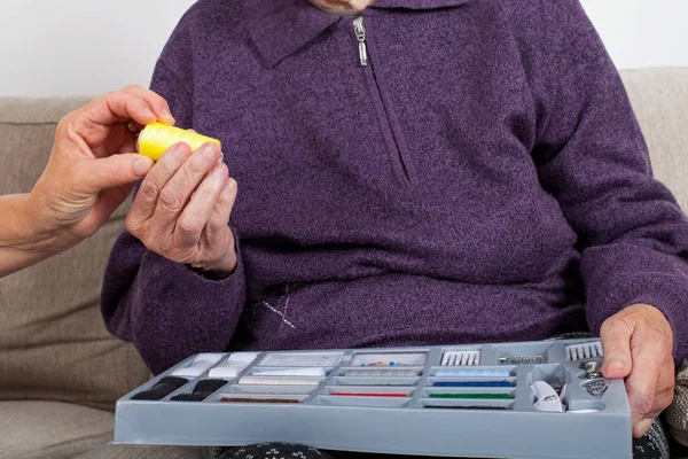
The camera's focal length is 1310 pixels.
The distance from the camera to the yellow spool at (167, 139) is 93.9 cm.
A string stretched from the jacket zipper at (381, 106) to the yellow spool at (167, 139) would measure 22.2 cm.
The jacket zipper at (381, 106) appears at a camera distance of 109.1 cm.
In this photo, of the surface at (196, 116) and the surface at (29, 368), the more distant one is the surface at (29, 368).
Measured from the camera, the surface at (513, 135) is 108.2 cm away.
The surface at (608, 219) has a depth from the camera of 109.2 cm.
